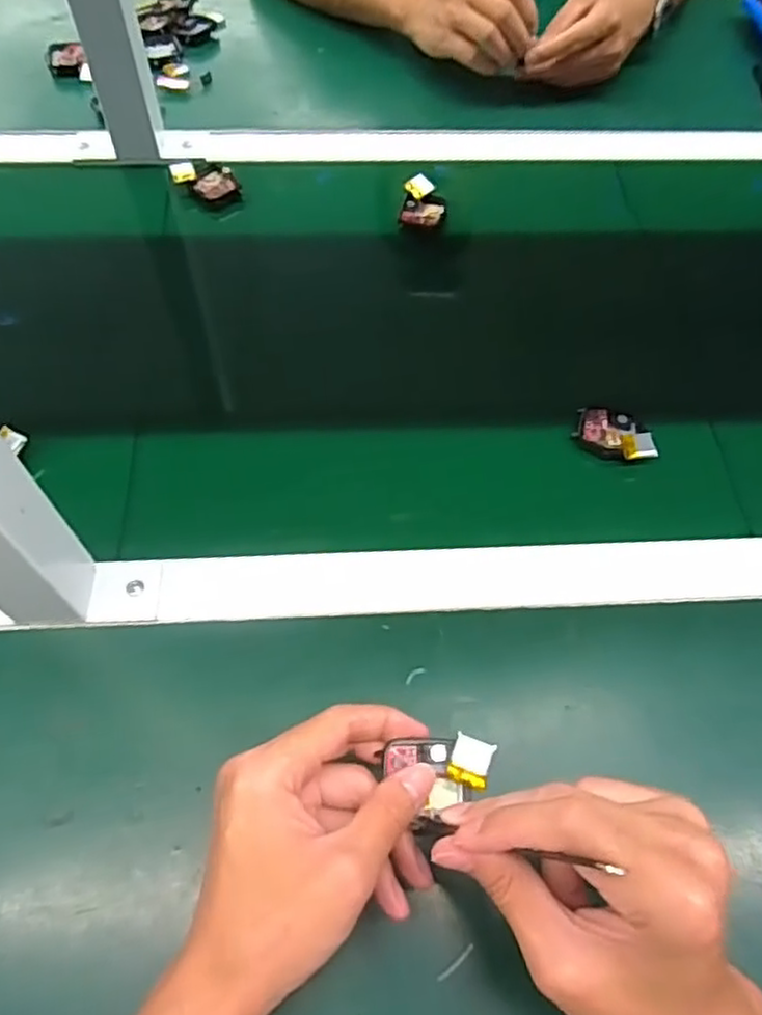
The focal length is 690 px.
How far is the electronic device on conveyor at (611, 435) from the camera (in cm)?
48.0
